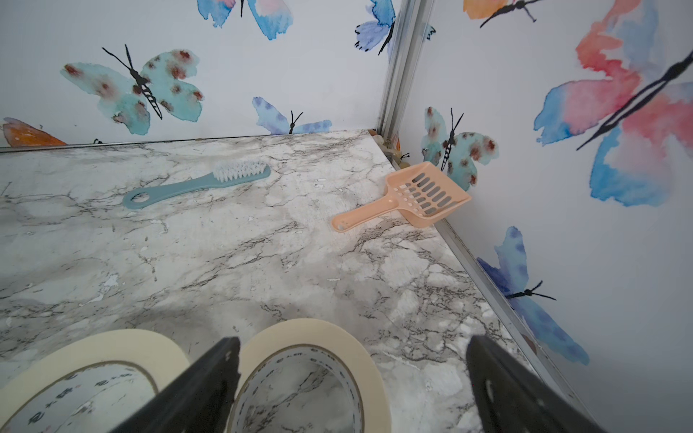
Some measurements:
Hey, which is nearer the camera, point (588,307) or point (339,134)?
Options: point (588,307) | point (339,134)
point (588,307)
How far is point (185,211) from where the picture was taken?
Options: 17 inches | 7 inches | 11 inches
11 inches
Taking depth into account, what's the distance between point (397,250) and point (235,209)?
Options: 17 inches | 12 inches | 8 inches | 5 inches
8 inches
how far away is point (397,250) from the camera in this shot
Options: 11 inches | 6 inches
11 inches
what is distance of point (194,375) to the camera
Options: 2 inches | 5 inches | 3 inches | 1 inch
3 inches
